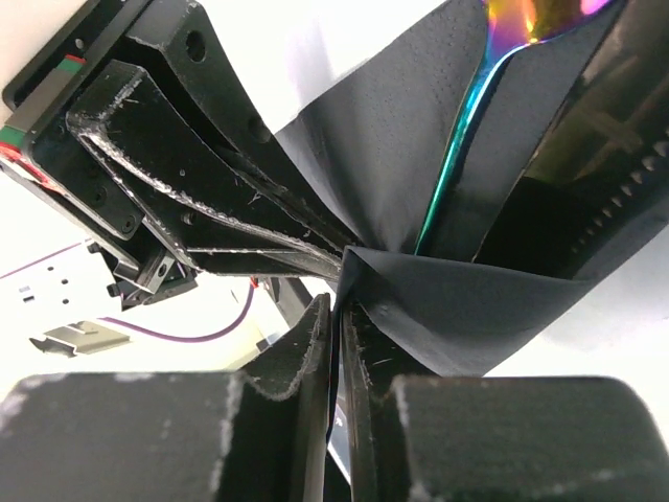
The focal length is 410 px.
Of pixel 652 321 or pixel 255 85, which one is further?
pixel 255 85

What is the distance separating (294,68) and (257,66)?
0.151 ft

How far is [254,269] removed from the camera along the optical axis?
7.00 inches

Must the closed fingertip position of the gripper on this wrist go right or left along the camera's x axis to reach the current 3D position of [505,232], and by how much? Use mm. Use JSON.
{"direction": "right", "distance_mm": 47}

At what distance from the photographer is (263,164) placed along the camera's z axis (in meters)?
0.144

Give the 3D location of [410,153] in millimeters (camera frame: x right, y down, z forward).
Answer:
(23, -33, 132)

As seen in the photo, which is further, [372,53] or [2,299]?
[2,299]

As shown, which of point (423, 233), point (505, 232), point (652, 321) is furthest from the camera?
point (423, 233)

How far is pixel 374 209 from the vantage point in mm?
172

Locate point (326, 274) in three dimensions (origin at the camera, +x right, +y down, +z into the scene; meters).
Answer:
(-0.005, 0.009, 0.175)

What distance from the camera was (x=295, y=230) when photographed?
15.2 centimetres

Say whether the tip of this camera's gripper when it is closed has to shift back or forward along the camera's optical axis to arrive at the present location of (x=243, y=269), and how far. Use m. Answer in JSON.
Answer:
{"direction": "forward", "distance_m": 0.027}

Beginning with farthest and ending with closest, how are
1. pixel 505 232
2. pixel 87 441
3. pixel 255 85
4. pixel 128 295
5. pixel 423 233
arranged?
1. pixel 128 295
2. pixel 255 85
3. pixel 423 233
4. pixel 505 232
5. pixel 87 441

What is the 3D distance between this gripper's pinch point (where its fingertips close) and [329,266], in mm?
22

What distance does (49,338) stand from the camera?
0.745 m

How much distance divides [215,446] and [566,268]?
93 mm

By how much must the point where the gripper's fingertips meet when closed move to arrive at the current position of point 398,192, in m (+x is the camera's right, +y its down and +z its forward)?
(0.023, -0.039, 0.001)

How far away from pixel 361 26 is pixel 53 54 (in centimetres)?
8.4

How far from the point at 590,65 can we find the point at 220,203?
106 millimetres

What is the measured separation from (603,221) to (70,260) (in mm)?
421

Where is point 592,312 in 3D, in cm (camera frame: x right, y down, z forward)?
(6.2, 1.4, 10.0)

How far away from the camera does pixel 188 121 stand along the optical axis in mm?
128

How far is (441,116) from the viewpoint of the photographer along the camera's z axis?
111mm

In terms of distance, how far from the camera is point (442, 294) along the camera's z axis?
0.412ft

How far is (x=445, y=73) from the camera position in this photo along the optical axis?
10.1 centimetres

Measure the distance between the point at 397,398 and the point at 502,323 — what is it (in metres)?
0.096

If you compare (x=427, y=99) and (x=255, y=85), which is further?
(x=255, y=85)
